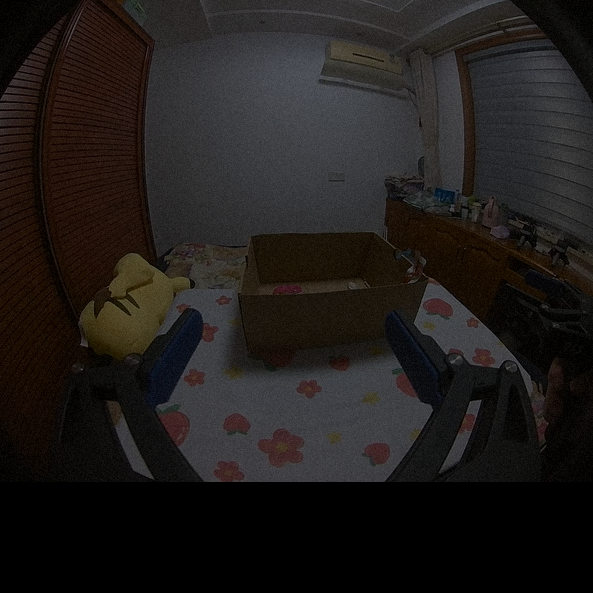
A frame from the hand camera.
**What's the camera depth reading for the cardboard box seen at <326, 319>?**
Estimated at 330 millimeters.

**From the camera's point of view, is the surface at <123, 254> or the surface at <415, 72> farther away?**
I'd go with the surface at <415, 72>.

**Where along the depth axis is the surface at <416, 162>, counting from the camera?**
It's about 2173 millimeters away.

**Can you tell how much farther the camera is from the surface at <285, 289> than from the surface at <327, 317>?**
Roughly 136 millimeters.

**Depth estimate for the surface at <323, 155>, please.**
Around 2046 millimeters.

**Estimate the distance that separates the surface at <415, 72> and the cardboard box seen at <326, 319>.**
It comes to 2569 millimeters.

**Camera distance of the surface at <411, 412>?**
Its depth is about 223 millimeters.

